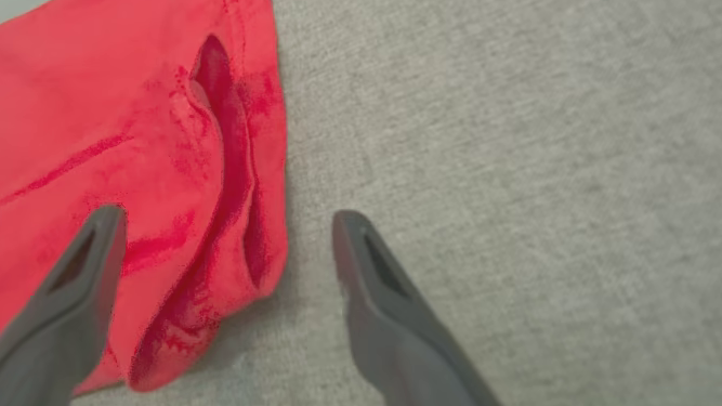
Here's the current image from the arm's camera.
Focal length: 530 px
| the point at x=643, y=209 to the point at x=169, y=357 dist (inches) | 4.3 |
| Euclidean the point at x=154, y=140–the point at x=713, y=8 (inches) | 5.9 |
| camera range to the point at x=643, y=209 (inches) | 4.7 |
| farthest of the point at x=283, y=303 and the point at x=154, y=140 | point at x=154, y=140 |
